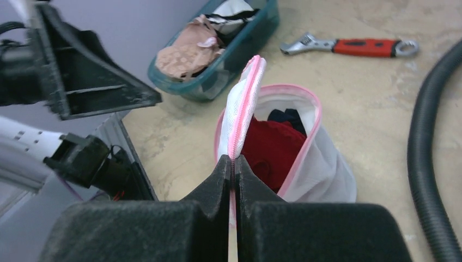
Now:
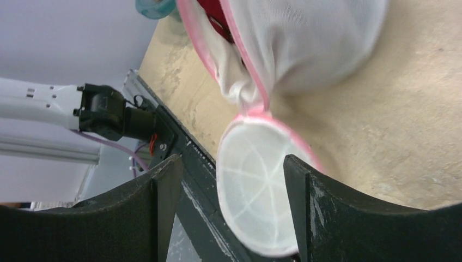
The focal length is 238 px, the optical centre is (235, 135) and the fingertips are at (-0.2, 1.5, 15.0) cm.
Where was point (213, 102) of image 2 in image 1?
[191, 183]
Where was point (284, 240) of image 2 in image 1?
out of view
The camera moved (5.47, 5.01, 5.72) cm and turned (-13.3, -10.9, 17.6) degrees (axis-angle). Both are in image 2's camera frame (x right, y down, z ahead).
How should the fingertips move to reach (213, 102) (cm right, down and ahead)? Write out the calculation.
In image 1: (191, 183)
Lens distortion: small
Without the rotation = (191, 183) rotated by (13.3, 10.9, -17.6) degrees = (244, 131)
Disparity in x = 244 - 213 = 31 px
Pixels from centre = 244 - 235 = 9 px
Depth = (focal length × move right - pixels from centre × move ahead) / disparity = (238 × 5.47 - 9 × 5.72) / 31 = (1301.86 - 51.48) / 31 = 1250.38 / 31 = 40.3 cm
Right of the camera = (x - centre x) × depth / focal length = (213 - 235) × 40.3 / 238 = -3.7 cm
Down from the camera = (y - centre y) × depth / focal length = (102 - 135) × 40.3 / 238 = -5.6 cm
Offset = (right, down, depth) - fingertips = (-3.7, -5.6, 40.3) - (-0.2, 1.5, 15.0) = (-3.5, -7.1, 25.3) cm
Between the fingers? no
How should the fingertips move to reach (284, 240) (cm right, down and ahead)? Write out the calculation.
In image 1: out of view, so can't triangulate
Depth ≈ 24.1 cm
Right of the camera ≈ 5.0 cm
Down from the camera ≈ 10.8 cm
Offset = (right, down, depth) - fingertips = (5.0, 10.8, 24.1) - (-0.2, 1.5, 15.0) = (5.2, 9.3, 9.1) cm
Between the fingers? no
